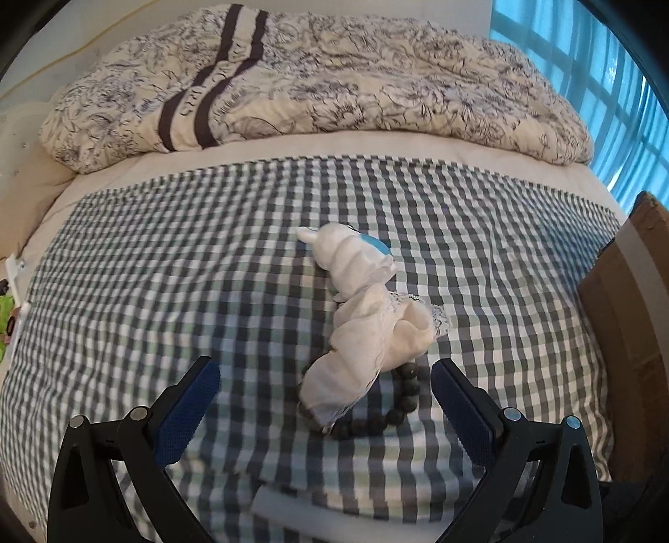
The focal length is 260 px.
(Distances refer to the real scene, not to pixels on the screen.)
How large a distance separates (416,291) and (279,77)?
1.656ft

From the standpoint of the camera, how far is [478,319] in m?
0.179

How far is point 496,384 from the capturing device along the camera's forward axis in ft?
0.493

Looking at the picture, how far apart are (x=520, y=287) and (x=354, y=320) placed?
18.3cm

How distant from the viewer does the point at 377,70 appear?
1.254 feet

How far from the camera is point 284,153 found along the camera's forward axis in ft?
1.091

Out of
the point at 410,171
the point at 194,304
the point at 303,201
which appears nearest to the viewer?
the point at 194,304

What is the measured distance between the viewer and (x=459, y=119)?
0.326 m

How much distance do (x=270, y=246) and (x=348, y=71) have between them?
44.1cm

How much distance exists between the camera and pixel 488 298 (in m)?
0.189

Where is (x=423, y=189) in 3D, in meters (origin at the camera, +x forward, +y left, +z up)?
(0.271, -0.116, 0.114)

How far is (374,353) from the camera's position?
12.6 cm

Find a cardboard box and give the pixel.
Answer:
(627, 317)

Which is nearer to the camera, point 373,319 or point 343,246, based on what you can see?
point 373,319

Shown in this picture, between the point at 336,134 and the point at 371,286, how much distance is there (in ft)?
1.078

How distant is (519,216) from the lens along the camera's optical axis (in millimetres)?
243

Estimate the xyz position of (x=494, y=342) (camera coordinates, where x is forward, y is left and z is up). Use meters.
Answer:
(0.167, -0.133, -0.044)

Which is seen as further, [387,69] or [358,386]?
[387,69]
